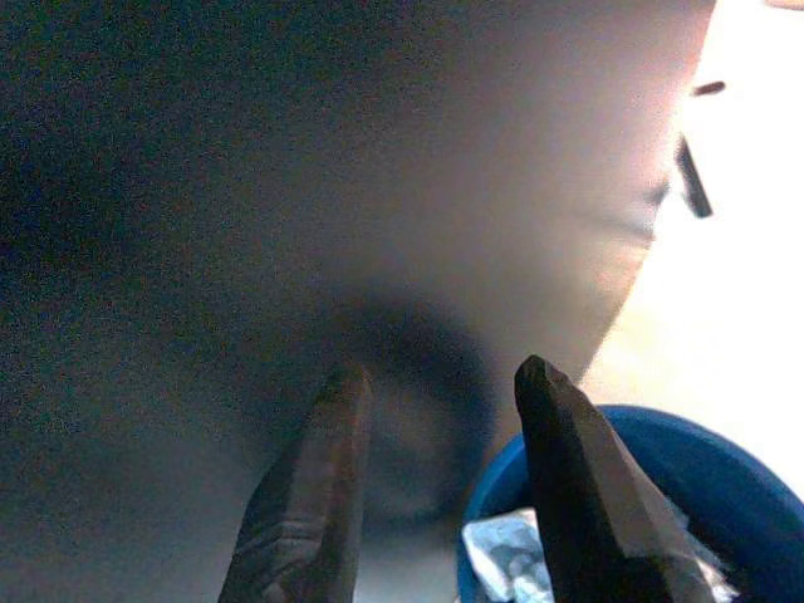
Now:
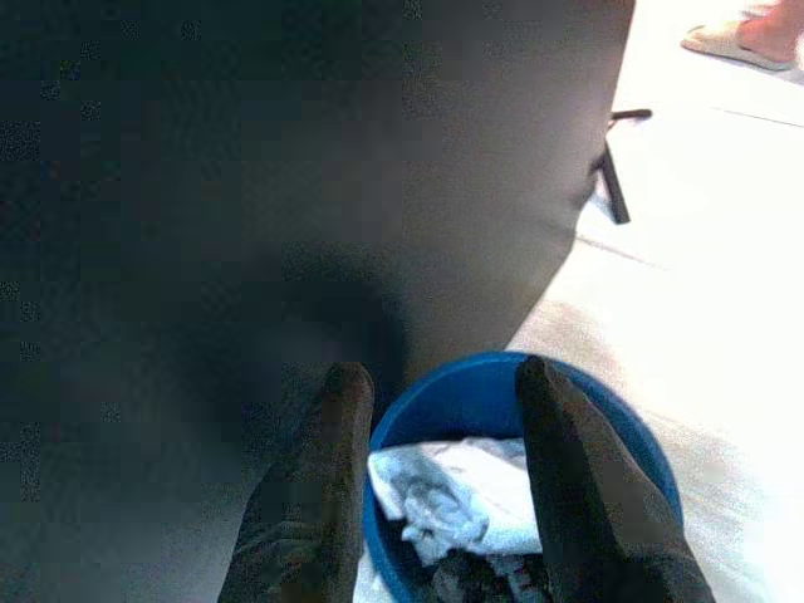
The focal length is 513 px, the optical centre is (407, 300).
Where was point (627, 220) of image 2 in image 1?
[709, 213]
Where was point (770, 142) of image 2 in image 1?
out of view
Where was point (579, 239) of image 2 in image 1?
[658, 239]
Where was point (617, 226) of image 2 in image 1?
[699, 220]
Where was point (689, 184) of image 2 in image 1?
[780, 165]
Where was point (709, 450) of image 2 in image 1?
out of view
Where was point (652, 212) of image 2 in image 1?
[738, 202]
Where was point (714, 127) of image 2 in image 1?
out of view
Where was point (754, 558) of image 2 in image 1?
out of view
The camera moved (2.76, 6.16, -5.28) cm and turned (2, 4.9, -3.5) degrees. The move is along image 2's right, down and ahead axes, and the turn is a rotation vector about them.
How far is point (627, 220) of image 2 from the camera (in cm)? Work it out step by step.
Match in image 1: (709, 213)
Lens distortion: small
Corrected for the turn = (709, 213) rotated by (-2, -4.9, 3.5) degrees = (655, 251)
Disparity in y = 251 - 220 = 31 px
Pixels from centre = 251 - 300 = -49 px
Depth = (focal length · move down - pixels from centre · move ahead) / disparity = (513 · 6.16 - (-49) · (-5.28)) / 31 = (3160.08 - 258.72) / 31 = 2901.36 / 31 = 93.6 cm
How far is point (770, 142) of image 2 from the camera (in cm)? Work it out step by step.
Match in image 1: out of view, so can't triangulate
Depth ≈ 99.6 cm
